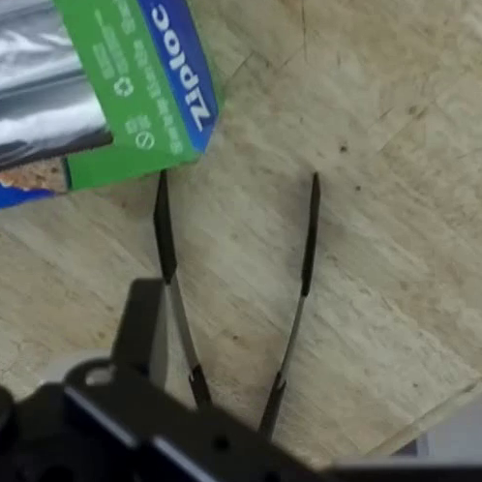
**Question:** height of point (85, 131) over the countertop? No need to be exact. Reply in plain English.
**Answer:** Measured up from the countertop, point (85, 131) is at 0.08m.

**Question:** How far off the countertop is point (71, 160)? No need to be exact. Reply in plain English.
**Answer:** Relative to the countertop, the height of point (71, 160) is 0.08m.

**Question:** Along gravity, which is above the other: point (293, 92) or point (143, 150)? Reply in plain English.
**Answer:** The one that's higher is point (143, 150).

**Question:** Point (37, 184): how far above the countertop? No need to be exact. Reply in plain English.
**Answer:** Measured up from the countertop, point (37, 184) is at 0.08m.

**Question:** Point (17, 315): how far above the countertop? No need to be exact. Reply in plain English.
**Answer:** Relative to the countertop, the height of point (17, 315) is 0.00m.

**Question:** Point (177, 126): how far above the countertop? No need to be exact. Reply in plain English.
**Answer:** Point (177, 126) is 0.08m above the countertop.

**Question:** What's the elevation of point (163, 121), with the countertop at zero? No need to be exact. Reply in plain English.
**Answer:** Relative to the countertop, the height of point (163, 121) is 0.08m.

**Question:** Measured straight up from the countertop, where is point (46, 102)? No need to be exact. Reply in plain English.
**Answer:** Point (46, 102) is 0.08m above the countertop.

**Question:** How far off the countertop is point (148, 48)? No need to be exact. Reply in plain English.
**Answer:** Relative to the countertop, the height of point (148, 48) is 0.08m.

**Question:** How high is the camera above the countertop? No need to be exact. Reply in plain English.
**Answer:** The camera is 0.35m above the countertop.

